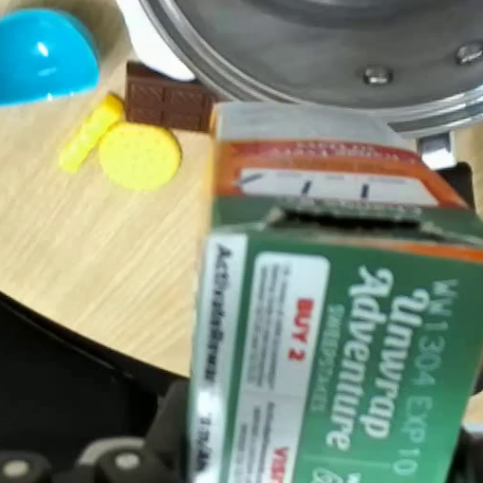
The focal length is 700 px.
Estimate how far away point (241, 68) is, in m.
0.270
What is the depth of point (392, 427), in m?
0.122
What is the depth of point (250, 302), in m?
0.111
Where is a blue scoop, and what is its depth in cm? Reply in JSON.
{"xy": [29, 62], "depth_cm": 34.8}
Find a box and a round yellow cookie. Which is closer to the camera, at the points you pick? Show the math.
Box: at (355, 264), depth ≈ 10.6 cm
Round yellow cookie: at (139, 147), depth ≈ 39.6 cm
Compare the depths: 10.6 < 39.6
Closer to the camera: box
